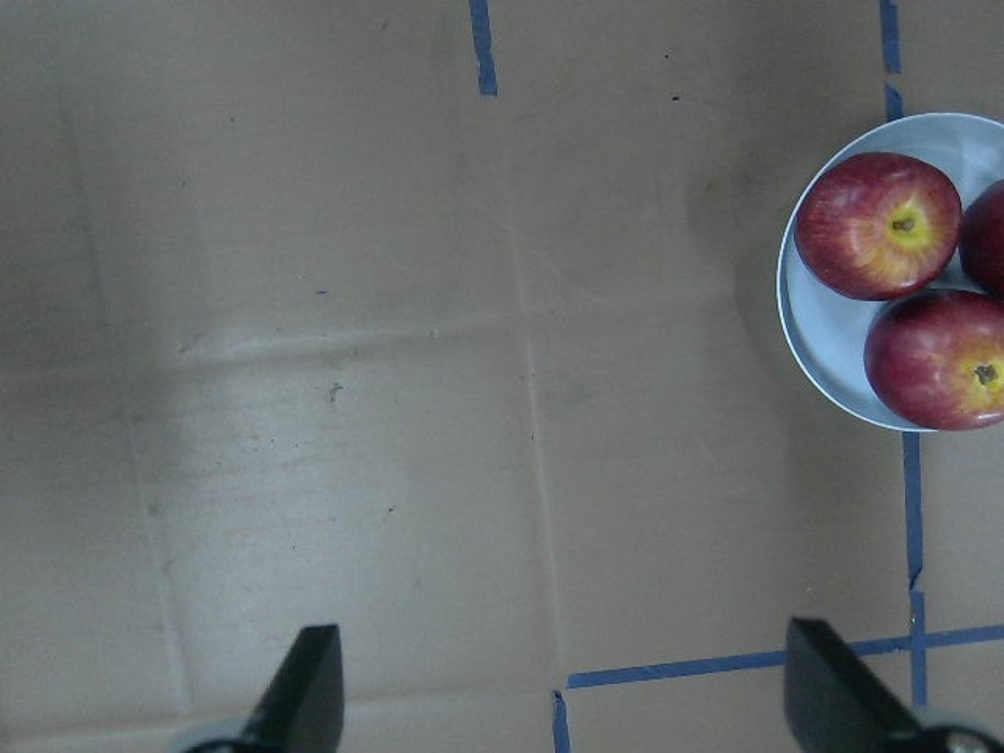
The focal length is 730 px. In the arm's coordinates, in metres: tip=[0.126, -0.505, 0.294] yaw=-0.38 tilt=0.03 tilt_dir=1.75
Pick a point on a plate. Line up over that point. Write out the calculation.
Plate: at (814, 338)
Going straight down, the gripper lands at: (533, 436)
Offset right in the picture ≈ 0.171 m
Offset up in the picture ≈ 0.059 m
Picture right, in the arm's axes = (cos(yaw), sin(yaw)) = (cos(-0.38), sin(-0.38)) = (0.929, -0.371)
Picture up, in the arm's axes = (-sin(yaw), cos(yaw)) = (0.371, 0.929)
Move = offset right * picture right + offset up * picture up = 0.171 * (0.929, -0.371) + 0.059 * (0.371, 0.929) = (0.181, -0.009) m
New position = tip + move = (0.126, -0.505) + (0.181, -0.009) = (0.307, -0.514) m
Length of the move = sqrt(0.181^2 + (-0.009)^2) = 0.181 m
Lined up before the move (within 0.02 m)? 0.181 >= 0.02, so no
